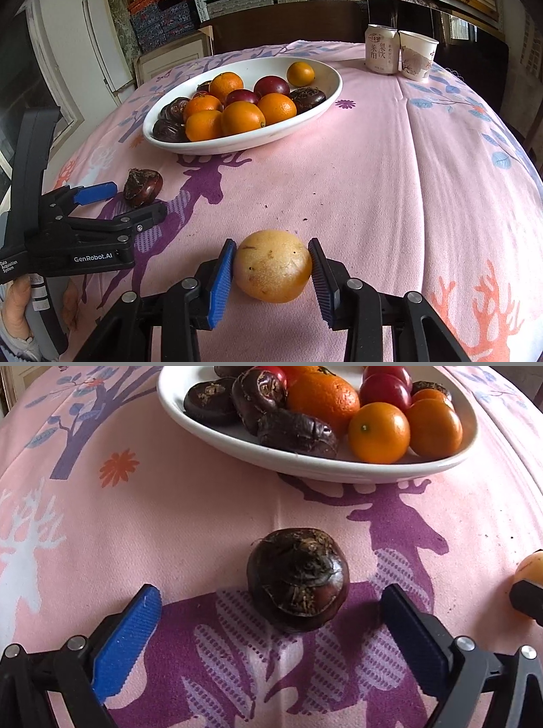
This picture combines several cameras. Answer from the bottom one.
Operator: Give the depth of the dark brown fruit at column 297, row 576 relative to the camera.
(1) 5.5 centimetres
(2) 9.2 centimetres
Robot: 2
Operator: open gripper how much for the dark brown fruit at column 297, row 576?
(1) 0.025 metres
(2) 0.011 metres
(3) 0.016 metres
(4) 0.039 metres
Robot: 4
